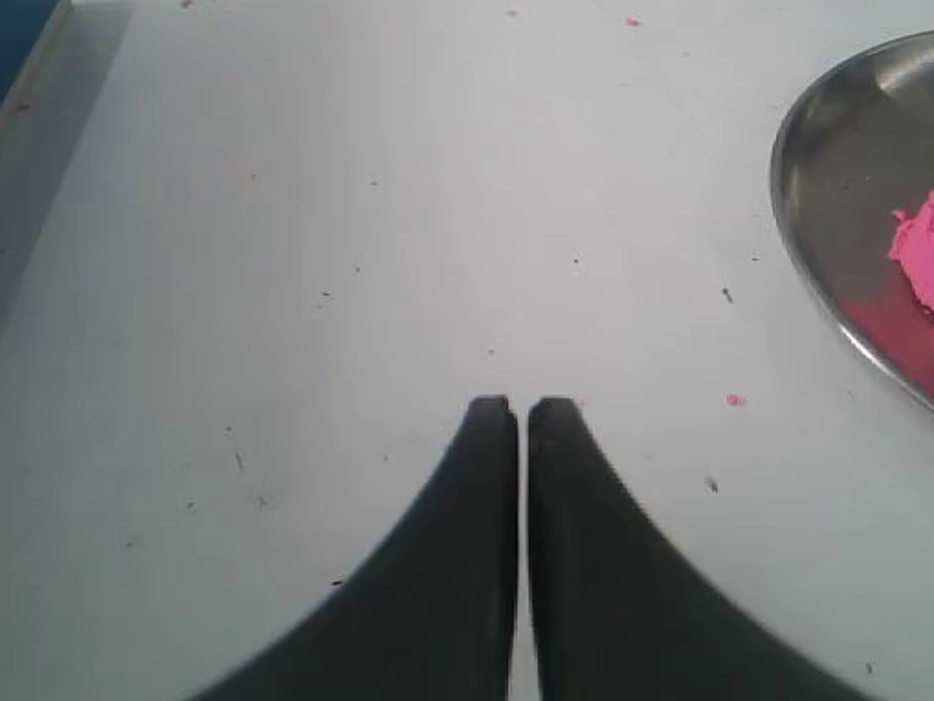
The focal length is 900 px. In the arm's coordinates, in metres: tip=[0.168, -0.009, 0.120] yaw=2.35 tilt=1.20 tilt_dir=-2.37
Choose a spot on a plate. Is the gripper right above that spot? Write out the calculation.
Plate: at (845, 114)
Where the gripper would land: below the image
Offset right in the image: about 0.140 m
Offset up in the image: about 0.247 m
Image right, in the arm's axes = (cos(yaw), sin(yaw)) = (cos(2.35), sin(2.35)) = (-0.703, 0.711)
Image up, in the arm's axes = (-sin(yaw), cos(yaw)) = (-0.711, -0.703)
Move = offset right * image right + offset up * image up = 0.140 * (-0.703, 0.711) + 0.247 * (-0.711, -0.703) = (-0.274, -0.074) m
Target = tip + move = (0.168, -0.009) + (-0.274, -0.074) = (-0.106, -0.083) m
Distance to move = sqrt((-0.274)^2 + (-0.074)^2) = 0.284 m
Lined up (within 0.02 m)? 0.284 >= 0.02, so no
